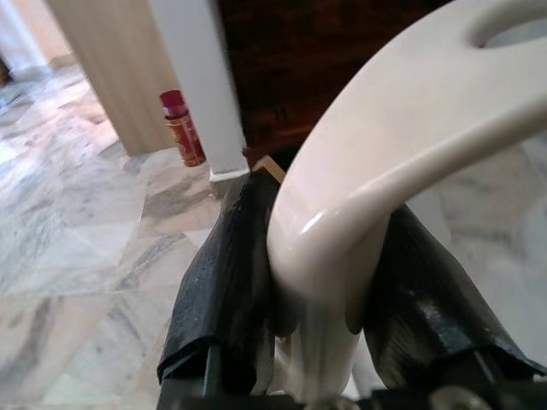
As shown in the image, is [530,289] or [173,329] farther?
[530,289]

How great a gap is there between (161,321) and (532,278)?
0.922m

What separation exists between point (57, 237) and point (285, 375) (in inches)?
55.24

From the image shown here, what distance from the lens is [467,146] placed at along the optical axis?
0.064 m

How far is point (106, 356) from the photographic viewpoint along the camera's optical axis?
86.7 cm

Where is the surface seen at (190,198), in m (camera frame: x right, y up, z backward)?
(-0.309, 0.008, -1.265)

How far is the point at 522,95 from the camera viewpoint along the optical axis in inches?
2.40

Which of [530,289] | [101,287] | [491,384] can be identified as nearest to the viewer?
[491,384]

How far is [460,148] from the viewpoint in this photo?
6.5 centimetres

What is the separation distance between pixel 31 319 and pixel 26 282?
16.4cm

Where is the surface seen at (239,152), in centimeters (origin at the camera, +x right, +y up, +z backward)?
(-11.3, 15.9, -113.4)

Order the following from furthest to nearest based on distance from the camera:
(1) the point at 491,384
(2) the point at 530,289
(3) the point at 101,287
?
(3) the point at 101,287 → (2) the point at 530,289 → (1) the point at 491,384

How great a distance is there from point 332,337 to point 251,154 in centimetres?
107.5

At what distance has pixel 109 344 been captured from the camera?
0.889 m

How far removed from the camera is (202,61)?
3.084 feet

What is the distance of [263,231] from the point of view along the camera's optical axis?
0.224 ft

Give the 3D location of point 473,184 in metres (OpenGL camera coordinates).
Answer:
(0.610, 0.049, -1.053)

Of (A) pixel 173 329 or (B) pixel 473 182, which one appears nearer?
(A) pixel 173 329

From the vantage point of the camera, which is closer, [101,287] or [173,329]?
[173,329]

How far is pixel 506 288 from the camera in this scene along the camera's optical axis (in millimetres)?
803

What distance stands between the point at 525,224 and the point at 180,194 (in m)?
1.090

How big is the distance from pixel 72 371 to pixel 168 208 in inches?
22.32

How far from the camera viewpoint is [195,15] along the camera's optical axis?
0.877 metres
